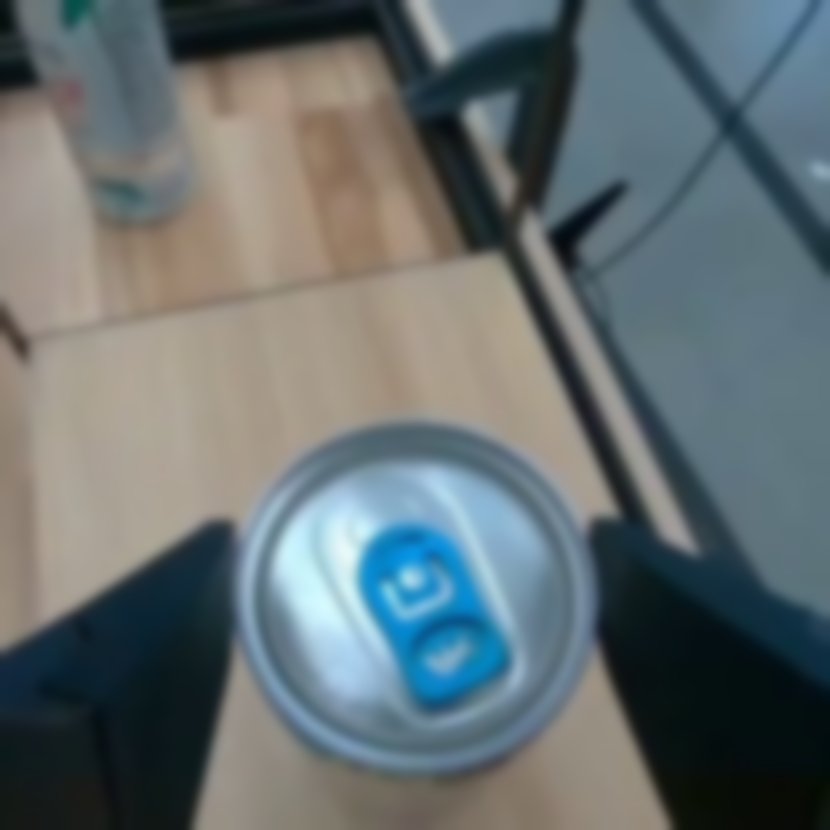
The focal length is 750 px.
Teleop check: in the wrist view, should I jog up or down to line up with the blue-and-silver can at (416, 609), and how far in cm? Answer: In the tool frame, the up-or-down offset from the tool line to the blue-and-silver can at (416, 609) is 0.7 cm down.
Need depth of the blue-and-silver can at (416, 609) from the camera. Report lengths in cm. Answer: The camera sees the blue-and-silver can at (416, 609) at a depth of 10.6 cm.
